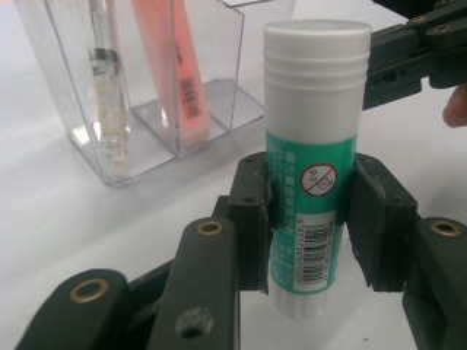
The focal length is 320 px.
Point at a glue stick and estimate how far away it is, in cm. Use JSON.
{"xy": [315, 48], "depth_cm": 6.5}
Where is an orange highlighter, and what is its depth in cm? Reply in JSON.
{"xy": [159, 50], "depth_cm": 13.8}
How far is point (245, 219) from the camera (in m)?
0.070
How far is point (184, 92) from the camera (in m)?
0.164
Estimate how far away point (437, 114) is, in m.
0.292
